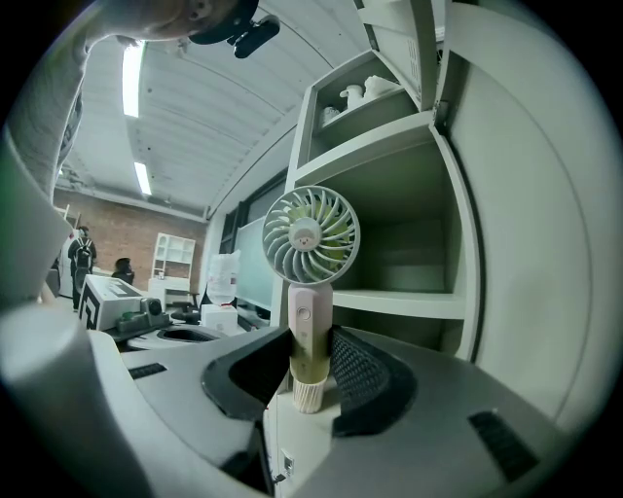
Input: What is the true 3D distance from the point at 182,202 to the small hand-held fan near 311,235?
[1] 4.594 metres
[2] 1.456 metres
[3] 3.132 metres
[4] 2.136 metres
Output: 1
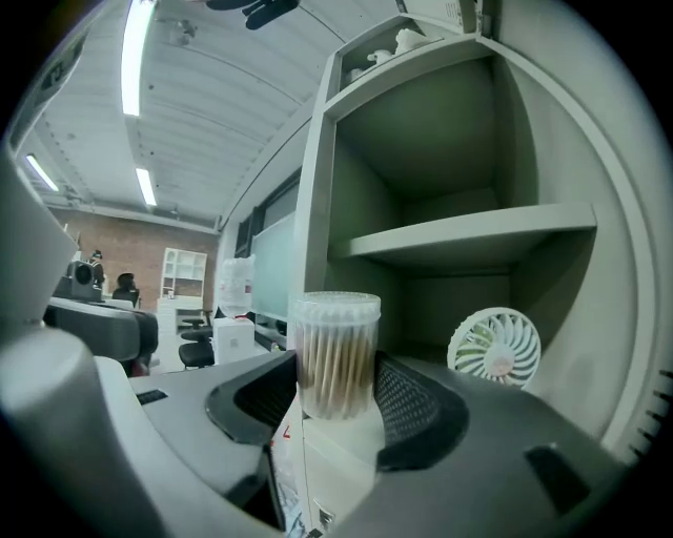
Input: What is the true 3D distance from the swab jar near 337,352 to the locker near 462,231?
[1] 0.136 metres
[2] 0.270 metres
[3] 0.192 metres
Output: 1
